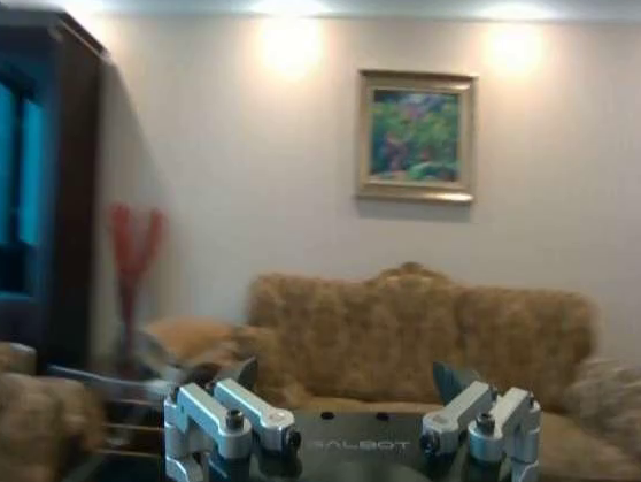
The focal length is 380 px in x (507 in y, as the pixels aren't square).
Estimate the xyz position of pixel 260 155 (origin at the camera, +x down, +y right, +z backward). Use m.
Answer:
(-0.435, -0.413, -2.542)

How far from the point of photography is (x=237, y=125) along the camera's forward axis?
2.568m

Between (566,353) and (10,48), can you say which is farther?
(10,48)

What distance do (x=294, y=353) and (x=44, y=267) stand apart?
1.486 metres

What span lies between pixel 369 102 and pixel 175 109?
52.88 inches

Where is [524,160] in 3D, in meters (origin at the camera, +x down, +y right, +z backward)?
(-0.397, 1.337, -2.416)

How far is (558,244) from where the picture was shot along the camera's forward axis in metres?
2.375

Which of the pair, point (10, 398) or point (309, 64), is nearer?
point (10, 398)

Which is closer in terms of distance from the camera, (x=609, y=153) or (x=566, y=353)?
(x=566, y=353)

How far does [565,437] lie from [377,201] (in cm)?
140.8

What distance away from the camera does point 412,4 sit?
2526 mm

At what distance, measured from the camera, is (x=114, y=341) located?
2.338 metres

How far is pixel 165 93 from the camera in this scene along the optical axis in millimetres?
2623

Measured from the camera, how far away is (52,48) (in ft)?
7.294

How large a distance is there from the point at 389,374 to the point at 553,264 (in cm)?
124.7

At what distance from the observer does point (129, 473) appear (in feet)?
5.624

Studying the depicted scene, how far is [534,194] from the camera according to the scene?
2.403 m

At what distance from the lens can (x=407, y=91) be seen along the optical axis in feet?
8.104

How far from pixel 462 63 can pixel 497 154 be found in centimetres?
51.5

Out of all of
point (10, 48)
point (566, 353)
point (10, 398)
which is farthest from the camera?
point (10, 48)

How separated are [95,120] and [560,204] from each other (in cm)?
312.9

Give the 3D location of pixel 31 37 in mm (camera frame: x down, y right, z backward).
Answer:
(-906, -1720, -2231)

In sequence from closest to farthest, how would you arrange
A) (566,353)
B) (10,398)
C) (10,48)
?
1. (10,398)
2. (566,353)
3. (10,48)
